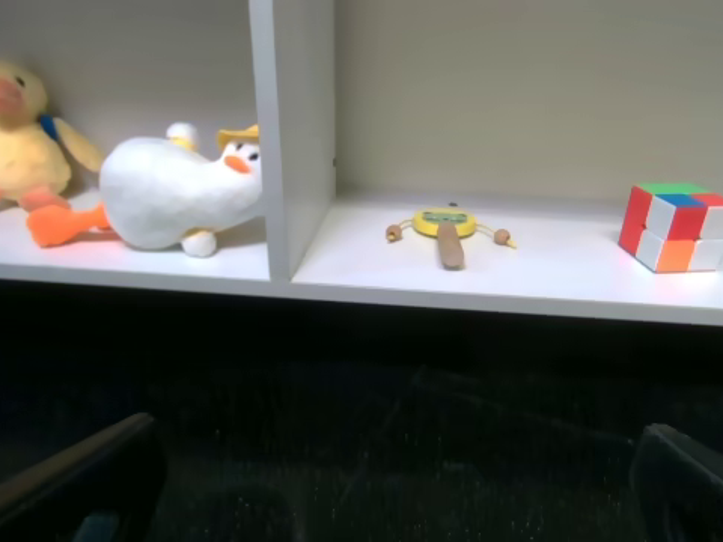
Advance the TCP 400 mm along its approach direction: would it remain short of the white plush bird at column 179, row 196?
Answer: nope
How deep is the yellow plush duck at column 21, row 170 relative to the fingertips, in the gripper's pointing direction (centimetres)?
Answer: The yellow plush duck at column 21, row 170: 30 cm.
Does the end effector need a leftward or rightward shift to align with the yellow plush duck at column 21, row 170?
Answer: Left!
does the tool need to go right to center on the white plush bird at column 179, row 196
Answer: nope
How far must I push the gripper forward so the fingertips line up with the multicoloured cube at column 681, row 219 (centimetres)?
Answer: Roughly 24 cm.
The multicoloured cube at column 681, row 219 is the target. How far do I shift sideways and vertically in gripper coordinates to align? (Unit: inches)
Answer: Move the gripper 7 in right and 2 in down.
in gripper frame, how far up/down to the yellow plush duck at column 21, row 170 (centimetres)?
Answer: The TCP, moving up or down in the end effector's frame to center on the yellow plush duck at column 21, row 170, needs to go 4 cm down.
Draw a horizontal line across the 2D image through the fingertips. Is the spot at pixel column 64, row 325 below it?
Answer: Nope.
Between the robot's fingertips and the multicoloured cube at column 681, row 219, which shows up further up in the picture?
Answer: In the picture, the multicoloured cube at column 681, row 219 appears further up.
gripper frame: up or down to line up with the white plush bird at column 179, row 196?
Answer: For pointing at the white plush bird at column 179, row 196, the required vertical shift in gripper coordinates is down.
